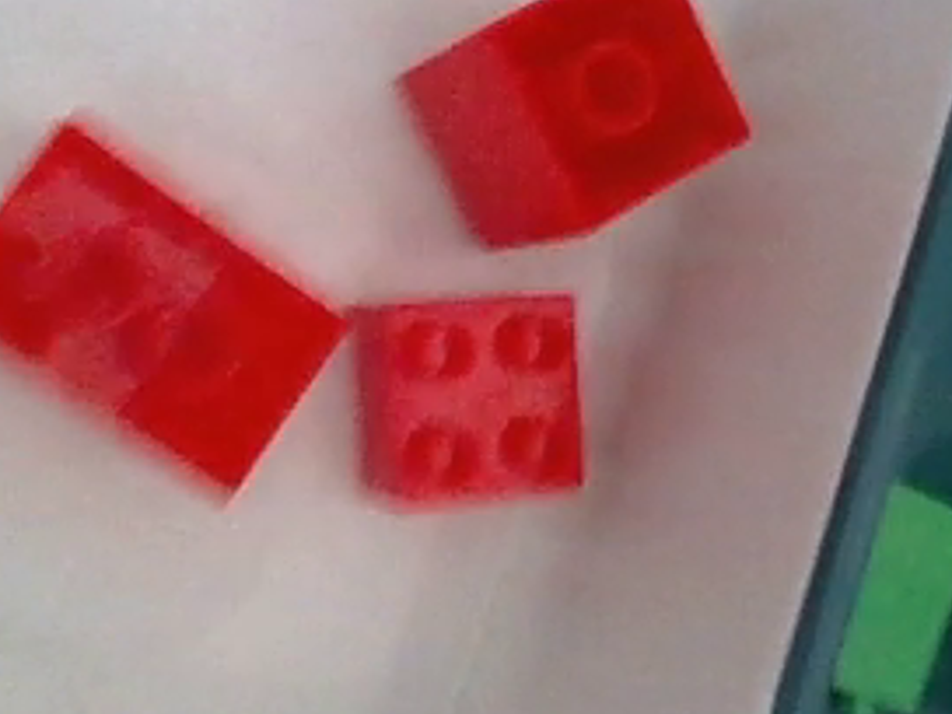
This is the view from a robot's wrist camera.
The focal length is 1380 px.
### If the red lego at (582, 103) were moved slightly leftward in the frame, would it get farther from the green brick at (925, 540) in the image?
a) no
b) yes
b) yes

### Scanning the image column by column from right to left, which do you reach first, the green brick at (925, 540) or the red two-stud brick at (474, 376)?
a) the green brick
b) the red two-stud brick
a) the green brick

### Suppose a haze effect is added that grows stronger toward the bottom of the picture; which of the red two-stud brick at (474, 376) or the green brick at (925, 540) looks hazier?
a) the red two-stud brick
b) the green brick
b) the green brick

